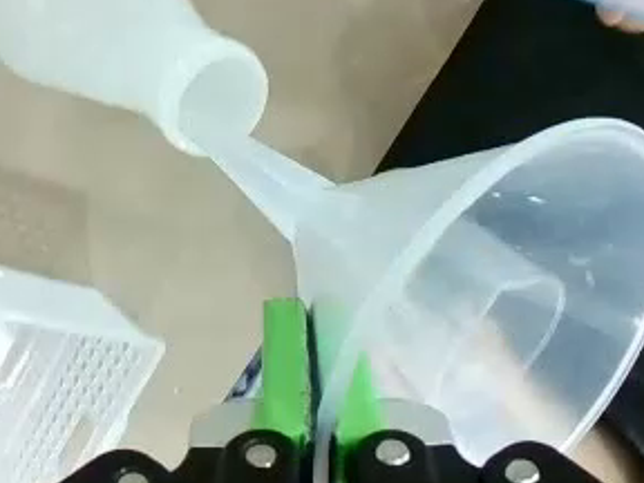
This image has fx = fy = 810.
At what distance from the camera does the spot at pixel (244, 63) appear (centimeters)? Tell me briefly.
Maybe 31.5 centimetres.
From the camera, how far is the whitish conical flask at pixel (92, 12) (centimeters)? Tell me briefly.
33.7 centimetres from the camera.
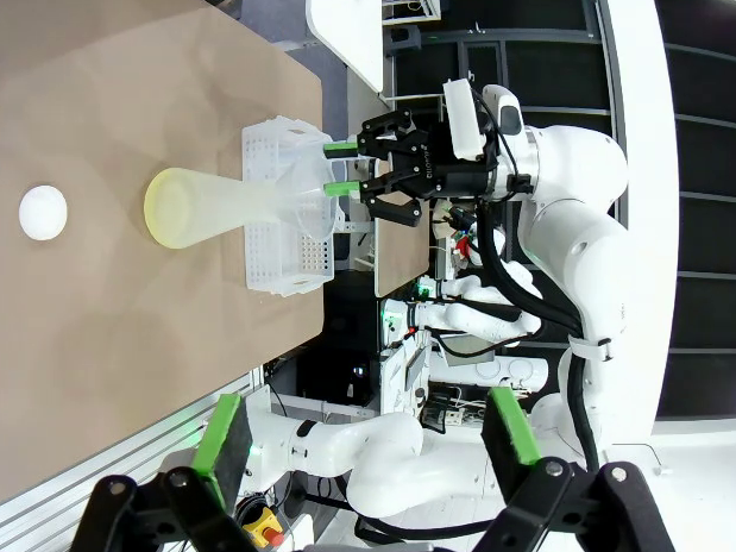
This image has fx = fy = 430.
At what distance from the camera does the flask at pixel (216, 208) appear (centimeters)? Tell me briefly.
Maybe 61.1 centimetres.
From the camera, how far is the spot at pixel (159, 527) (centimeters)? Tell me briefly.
8.7 centimetres from the camera.
